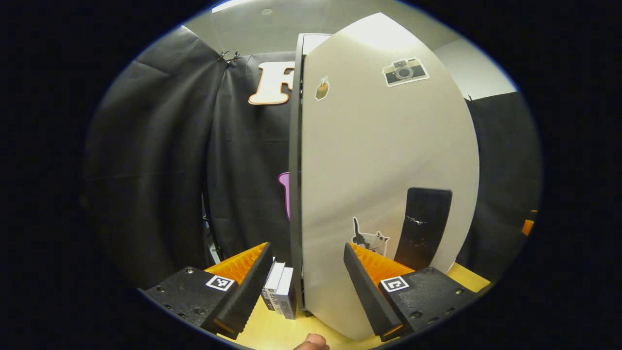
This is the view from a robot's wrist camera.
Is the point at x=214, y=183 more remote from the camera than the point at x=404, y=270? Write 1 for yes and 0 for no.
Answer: 1
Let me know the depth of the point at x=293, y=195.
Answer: Looks like 26.6cm.
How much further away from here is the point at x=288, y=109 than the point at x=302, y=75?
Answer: Around 33.0cm, I think.
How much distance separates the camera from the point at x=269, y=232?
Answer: About 63.9cm.
